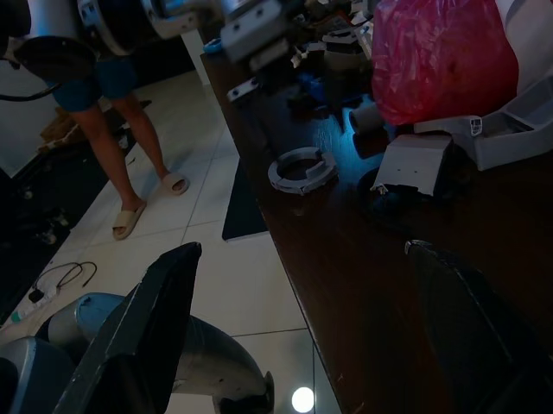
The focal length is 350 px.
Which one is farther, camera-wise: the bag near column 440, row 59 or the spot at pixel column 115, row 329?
bag near column 440, row 59
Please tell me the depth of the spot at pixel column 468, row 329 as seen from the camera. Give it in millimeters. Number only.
75
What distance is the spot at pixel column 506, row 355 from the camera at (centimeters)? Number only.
6.3
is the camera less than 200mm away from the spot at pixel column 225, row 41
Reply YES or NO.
NO.
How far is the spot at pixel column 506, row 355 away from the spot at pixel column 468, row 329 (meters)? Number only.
0.012
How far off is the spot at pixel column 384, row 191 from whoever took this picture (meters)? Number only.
0.299
